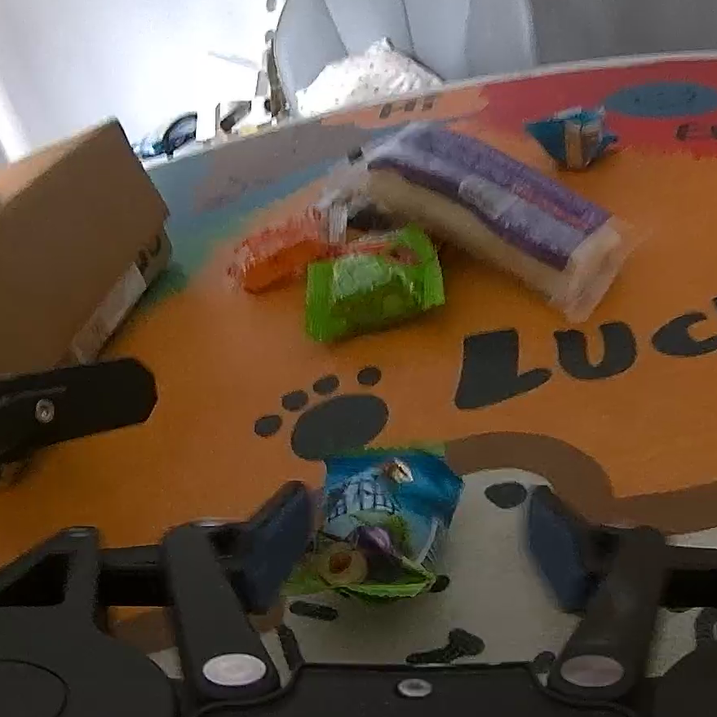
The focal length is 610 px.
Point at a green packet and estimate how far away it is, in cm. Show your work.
Position in the image: (386, 280)
Endpoints: (305, 299), (440, 266)
Span in the image = sqrt((440 - 305)**2 + (299 - 266)**2) = 139 px
Real span ~ 6.0 cm
Depth = focal length * real span / span in the image = 610 * 6.0 / 139 = 26.3 cm
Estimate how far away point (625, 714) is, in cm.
4.9
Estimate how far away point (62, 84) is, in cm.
210.0
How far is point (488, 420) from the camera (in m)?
0.21
